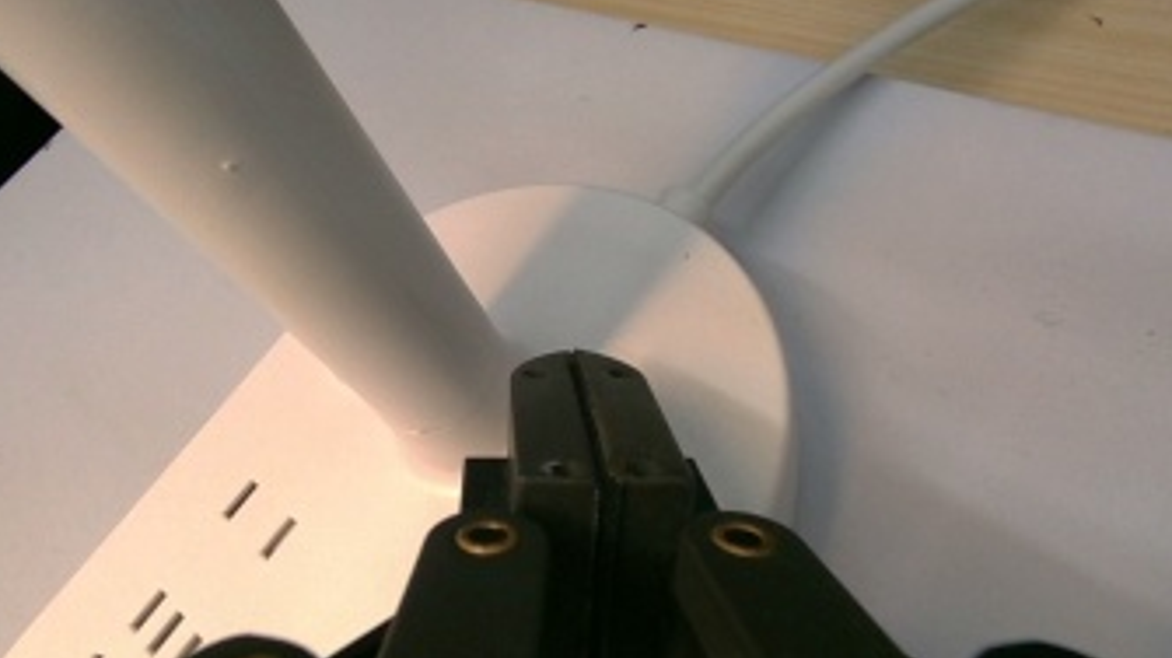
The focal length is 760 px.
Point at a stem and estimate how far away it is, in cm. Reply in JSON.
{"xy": [208, 166], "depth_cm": 6.9}
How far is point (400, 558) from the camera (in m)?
0.121
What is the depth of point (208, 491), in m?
0.143
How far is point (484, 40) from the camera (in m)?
0.233
